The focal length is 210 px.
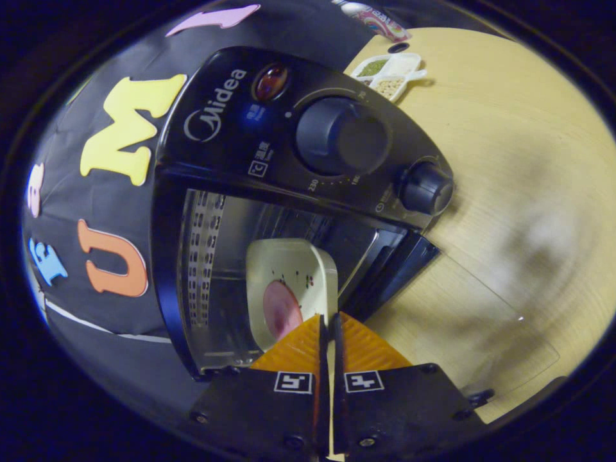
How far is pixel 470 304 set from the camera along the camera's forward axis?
116mm

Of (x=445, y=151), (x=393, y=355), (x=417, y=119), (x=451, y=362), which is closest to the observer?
(x=393, y=355)

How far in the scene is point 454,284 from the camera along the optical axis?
13.3 cm

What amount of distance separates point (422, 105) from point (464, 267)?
214mm

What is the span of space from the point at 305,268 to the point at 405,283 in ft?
0.311

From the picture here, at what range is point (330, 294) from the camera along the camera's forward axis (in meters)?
0.138

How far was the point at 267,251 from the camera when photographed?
0.221 meters

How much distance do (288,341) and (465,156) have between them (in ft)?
0.729

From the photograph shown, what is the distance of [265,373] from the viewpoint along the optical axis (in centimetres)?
6.5

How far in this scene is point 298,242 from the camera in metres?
0.171

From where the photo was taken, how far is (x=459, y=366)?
4.11 inches

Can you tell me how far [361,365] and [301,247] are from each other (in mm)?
115

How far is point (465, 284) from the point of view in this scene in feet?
0.409

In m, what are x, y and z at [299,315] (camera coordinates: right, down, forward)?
(-0.009, 0.087, 0.173)

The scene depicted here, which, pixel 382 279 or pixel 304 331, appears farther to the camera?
pixel 382 279

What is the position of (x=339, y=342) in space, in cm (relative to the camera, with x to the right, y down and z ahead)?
(1.6, 7.1, 9.9)

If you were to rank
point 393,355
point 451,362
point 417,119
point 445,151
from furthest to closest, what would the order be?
point 417,119 → point 445,151 → point 451,362 → point 393,355

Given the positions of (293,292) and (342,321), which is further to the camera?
(293,292)

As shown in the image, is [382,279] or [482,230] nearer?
[482,230]

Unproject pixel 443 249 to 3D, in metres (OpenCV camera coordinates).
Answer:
(0.118, 0.018, 0.151)

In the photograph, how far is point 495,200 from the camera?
112 mm

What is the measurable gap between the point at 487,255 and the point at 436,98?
0.206m

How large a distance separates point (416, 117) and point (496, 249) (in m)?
0.189
